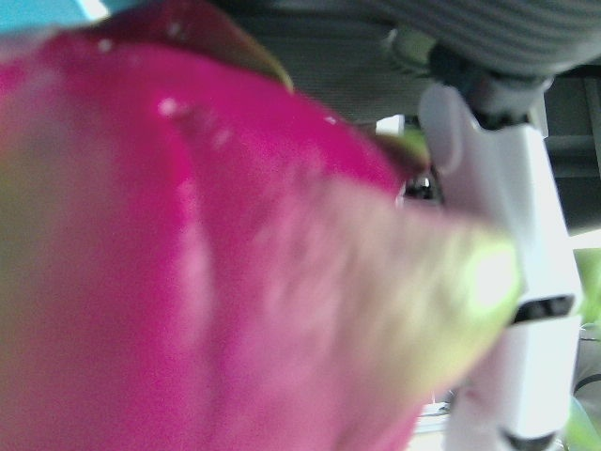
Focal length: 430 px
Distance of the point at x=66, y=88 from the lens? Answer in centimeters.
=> I'd say 8.5 cm.
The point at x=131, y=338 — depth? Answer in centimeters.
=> About 7.0 cm.
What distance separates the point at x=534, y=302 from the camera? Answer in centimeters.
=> Approximately 10.1 cm.
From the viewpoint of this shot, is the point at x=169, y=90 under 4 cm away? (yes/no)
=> No.
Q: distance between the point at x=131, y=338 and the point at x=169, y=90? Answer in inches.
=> ~2.0 in
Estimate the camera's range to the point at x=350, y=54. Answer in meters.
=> Around 0.110 m.
